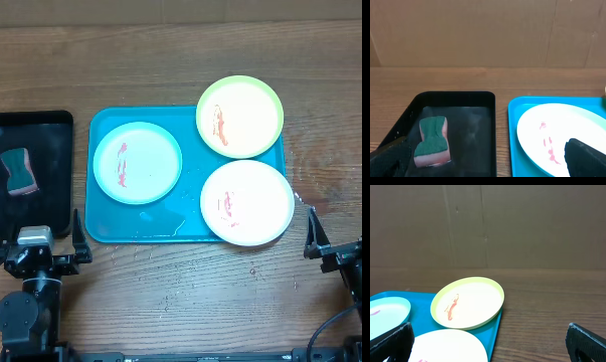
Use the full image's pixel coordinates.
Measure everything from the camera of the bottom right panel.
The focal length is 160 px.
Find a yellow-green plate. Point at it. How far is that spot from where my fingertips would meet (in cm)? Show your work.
Where the fingertips would meet: pixel (488, 331), depth ~ 9.5 cm
Yellow-green plate: pixel (468, 302), depth ~ 42.2 cm
Forward = object depth - fingertip depth = 42.2 - 9.5 = 32.7 cm
Right of the fingertips ~ -5.4 cm
Down from the fingertips ~ 4.3 cm
Total distance = sqrt(forward**2 + right**2 + down**2) = sqrt(32.7**2 + (-5.4)**2 + 4.3**2) = 33.4 cm
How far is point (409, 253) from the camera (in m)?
0.72
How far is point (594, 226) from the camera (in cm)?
51.0
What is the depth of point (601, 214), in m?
0.49
